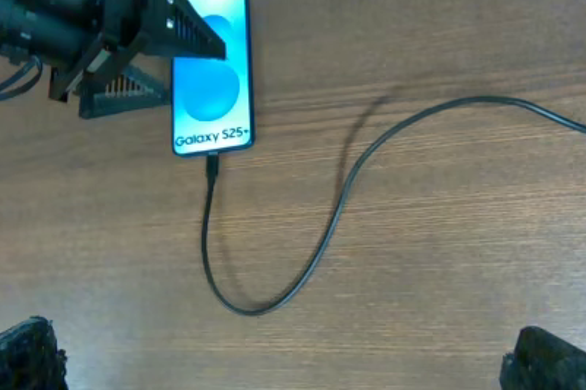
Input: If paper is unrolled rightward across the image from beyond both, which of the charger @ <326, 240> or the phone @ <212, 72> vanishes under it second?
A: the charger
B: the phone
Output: A
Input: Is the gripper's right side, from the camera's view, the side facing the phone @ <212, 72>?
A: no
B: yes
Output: A
